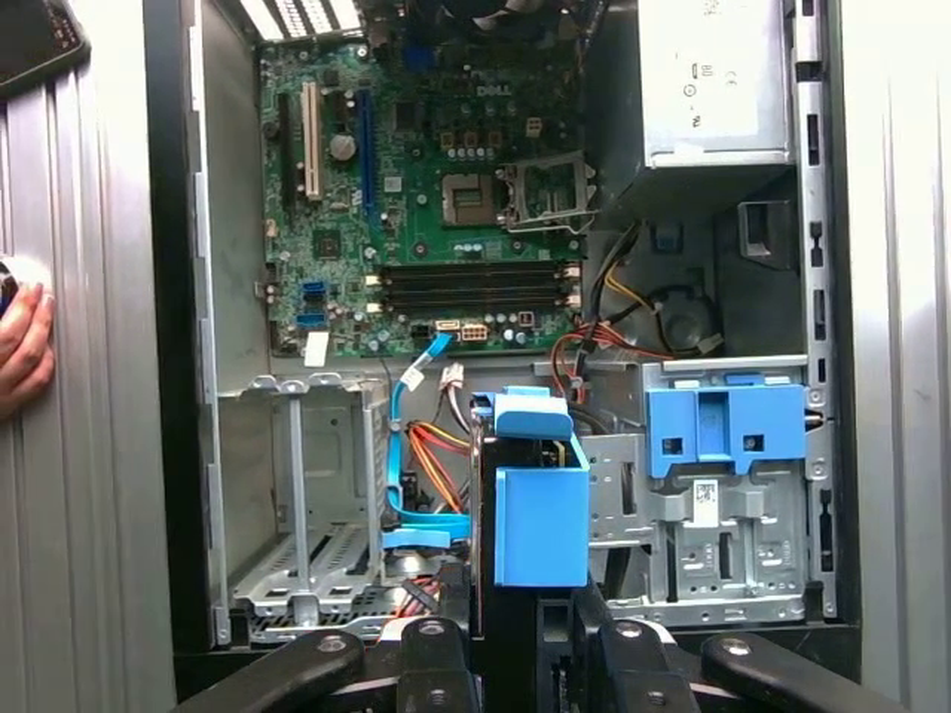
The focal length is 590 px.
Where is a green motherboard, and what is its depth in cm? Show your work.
Location: (427, 192)
Edge pixels: (264, 199), (588, 197)
Apparent span = sqrt((588 - 264)^2 + (199 - 197)^2) = 324 px
Real span ≈ 24.6 cm
Distance from the camera = focal length * real span / apparent span = 590 * 24.6 / 324 = 44.8 cm
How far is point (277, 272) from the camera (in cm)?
44.6
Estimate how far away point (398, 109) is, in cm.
45.1
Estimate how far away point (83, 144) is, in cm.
46.7
